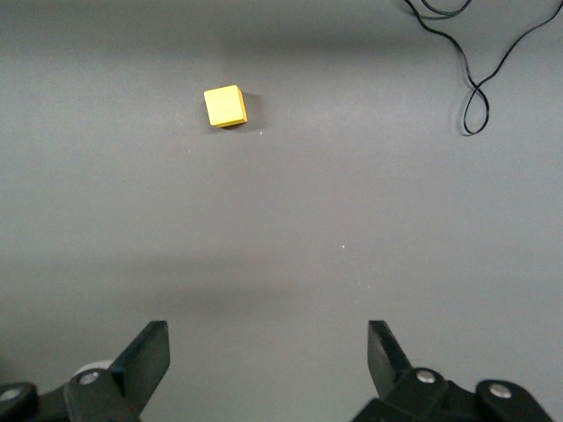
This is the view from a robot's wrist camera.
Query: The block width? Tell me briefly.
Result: Close to 5.3 cm.
